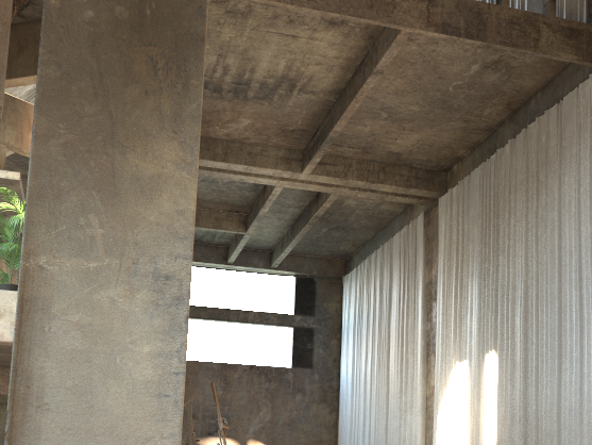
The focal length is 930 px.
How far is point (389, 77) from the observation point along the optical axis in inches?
726

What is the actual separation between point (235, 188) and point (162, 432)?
1927 centimetres

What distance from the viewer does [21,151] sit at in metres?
12.9

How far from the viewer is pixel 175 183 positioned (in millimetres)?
6664

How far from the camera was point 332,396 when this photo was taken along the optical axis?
30.6 metres

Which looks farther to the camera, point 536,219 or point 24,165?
point 24,165

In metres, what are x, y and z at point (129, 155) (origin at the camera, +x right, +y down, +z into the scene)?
(-1.13, -0.43, 6.65)

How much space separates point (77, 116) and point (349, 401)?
2314 centimetres

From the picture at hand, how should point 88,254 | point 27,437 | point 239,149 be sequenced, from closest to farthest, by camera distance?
1. point 27,437
2. point 88,254
3. point 239,149

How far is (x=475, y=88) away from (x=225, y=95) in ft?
16.5

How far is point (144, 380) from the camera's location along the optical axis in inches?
246

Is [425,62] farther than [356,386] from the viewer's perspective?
No

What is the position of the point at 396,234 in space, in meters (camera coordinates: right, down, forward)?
(2.79, 0.33, 25.93)

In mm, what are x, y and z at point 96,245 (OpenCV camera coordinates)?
(-1323, 165, 6422)

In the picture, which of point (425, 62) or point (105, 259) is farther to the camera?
point (425, 62)

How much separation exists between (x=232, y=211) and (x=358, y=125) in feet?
24.3

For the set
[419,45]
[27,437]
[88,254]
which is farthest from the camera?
[419,45]

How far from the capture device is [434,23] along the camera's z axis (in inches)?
612

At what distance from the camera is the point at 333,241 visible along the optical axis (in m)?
29.5

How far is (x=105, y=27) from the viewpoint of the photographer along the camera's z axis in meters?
6.86

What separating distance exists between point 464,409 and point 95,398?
1468cm

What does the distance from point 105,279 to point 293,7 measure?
376 inches

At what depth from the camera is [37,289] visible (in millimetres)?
6262
